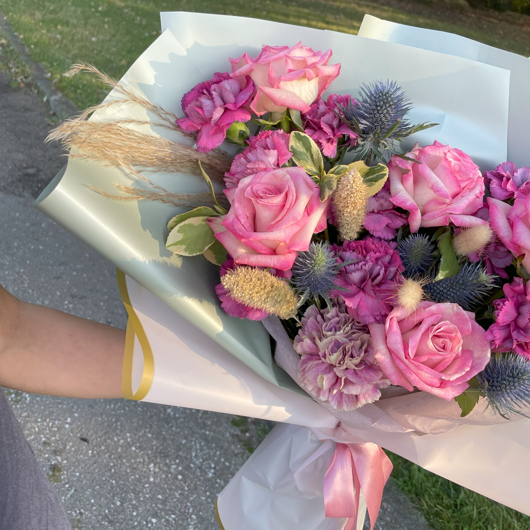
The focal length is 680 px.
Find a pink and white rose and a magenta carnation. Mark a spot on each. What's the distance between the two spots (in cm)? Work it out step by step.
Pink and white rose: at (271, 217), depth ≈ 43.8 cm
Magenta carnation: at (337, 359), depth ≈ 46.0 cm
Difference across the image ≈ 10.4 cm
Depth difference = 46.0 − 43.8 = 2.2 cm
Total distance = √(difference across the image² + depth difference²) = √(10.4² + 2.2²) = 10.6 cm
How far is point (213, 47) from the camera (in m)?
0.526
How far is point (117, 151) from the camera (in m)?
0.451
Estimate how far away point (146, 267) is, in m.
0.454
